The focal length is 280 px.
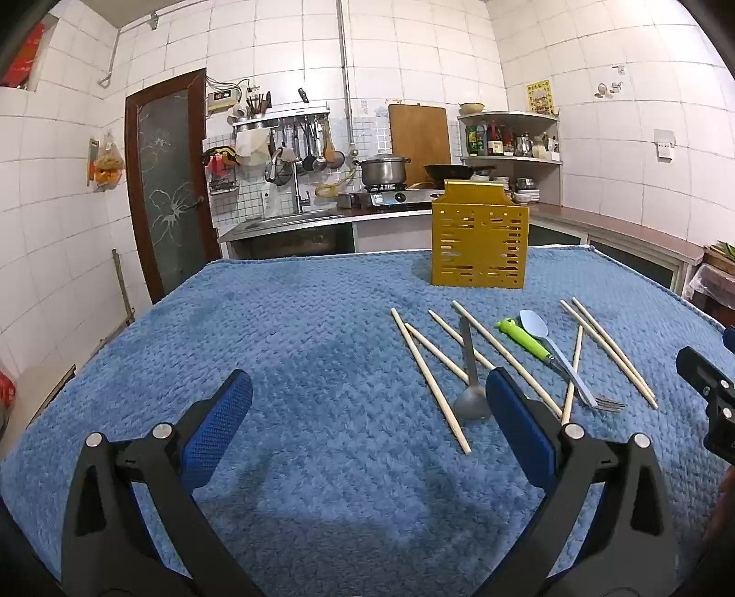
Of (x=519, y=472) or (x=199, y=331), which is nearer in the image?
(x=519, y=472)

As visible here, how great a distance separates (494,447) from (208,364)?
29.1 centimetres

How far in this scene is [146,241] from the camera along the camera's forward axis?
59.46 inches

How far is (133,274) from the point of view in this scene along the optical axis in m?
1.537

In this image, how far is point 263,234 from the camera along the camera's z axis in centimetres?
124.1

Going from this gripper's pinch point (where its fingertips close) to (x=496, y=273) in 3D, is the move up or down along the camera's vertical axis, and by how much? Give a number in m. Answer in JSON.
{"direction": "up", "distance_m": 0.064}

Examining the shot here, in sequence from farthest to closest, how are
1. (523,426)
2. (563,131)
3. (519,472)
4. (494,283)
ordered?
(563,131) > (494,283) > (519,472) > (523,426)

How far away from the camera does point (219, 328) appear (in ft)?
1.156

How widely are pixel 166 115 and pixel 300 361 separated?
2031 millimetres

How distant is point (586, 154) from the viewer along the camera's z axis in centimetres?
124.7

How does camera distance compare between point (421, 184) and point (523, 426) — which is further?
point (421, 184)

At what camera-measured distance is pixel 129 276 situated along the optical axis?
1528 mm

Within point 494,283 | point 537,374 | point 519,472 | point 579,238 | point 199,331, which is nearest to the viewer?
point 519,472

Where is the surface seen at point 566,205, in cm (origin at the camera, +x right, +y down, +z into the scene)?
(138.3, -60.1, 154.8)

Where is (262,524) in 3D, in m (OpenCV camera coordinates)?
(-0.063, 0.140, 0.119)

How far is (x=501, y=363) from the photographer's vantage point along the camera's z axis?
0.814ft

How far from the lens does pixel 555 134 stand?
4.674 feet

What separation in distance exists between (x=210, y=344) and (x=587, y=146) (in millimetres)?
2093

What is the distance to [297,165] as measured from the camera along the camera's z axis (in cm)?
150.9

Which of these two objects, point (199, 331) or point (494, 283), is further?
point (494, 283)

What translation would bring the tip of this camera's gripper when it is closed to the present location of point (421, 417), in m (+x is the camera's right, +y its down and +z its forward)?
(0.042, 0.061, 0.071)

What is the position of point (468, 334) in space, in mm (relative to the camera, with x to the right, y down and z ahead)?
(112, 46, 297)

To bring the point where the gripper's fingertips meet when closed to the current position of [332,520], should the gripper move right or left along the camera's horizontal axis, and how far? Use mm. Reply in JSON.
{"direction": "left", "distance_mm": 20}

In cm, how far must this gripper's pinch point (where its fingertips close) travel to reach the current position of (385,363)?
14.6

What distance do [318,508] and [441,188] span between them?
1.652 m

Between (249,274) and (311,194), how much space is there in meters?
1.210

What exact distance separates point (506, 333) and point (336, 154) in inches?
63.23
